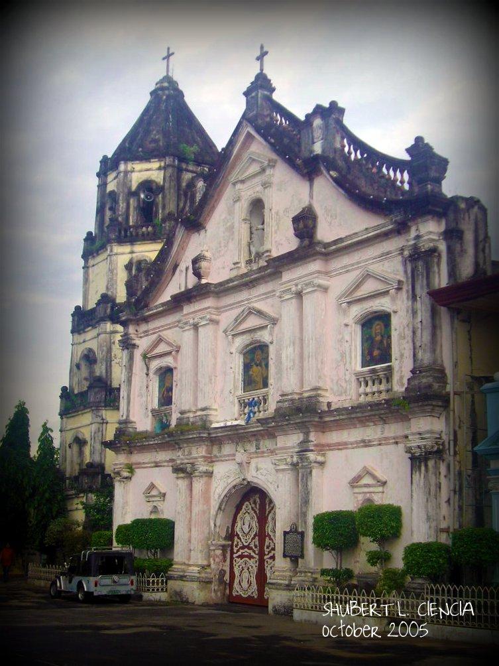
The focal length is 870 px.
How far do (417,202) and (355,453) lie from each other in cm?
542

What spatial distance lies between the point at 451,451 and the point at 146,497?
1166cm

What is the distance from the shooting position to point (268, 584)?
1956 centimetres

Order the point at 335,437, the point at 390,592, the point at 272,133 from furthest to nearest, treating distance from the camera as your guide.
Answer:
the point at 272,133 > the point at 335,437 > the point at 390,592

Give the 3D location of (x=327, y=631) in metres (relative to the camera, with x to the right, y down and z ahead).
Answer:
(1.42, 5.40, 15.78)

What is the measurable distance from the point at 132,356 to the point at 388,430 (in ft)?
38.2

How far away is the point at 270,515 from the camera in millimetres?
21578

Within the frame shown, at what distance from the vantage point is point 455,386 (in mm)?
16828

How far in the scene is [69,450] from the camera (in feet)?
129

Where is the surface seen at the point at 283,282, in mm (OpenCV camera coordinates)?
(823, -1218, 21203)

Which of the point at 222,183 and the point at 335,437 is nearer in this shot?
the point at 335,437

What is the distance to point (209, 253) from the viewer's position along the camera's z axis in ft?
81.7

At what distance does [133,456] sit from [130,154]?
1720 centimetres

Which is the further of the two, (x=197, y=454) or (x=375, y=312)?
(x=197, y=454)

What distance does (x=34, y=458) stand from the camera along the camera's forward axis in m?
37.2

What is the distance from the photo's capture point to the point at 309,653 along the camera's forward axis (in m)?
13.1

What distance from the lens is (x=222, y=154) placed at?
24406 millimetres

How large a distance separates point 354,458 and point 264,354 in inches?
176

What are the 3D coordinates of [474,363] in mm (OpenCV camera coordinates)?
(4449, 595, 17203)

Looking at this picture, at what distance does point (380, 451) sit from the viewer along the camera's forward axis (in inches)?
711

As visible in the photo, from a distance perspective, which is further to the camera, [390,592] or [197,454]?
[197,454]

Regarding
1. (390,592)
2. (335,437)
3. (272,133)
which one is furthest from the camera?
(272,133)

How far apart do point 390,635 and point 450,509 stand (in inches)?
101
